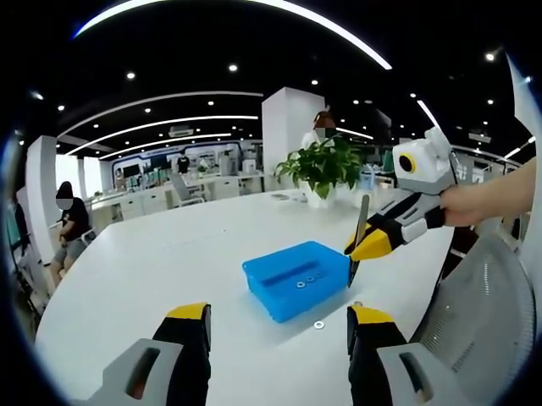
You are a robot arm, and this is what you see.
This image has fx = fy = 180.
**Camera distance of the surface at (235,145)?**
194.8 in

**Is the separation between the surface at (284,365) and the camera under 5 in?**
No

**Can you tell me which is farther away, the surface at (208,243) or the surface at (336,210)?**
The surface at (336,210)

**I want to know how far the surface at (174,223) is from the camera.**
27.6 in

**I'm wondering how far the surface at (174,223) is from the surface at (336,210).**
29.3 in

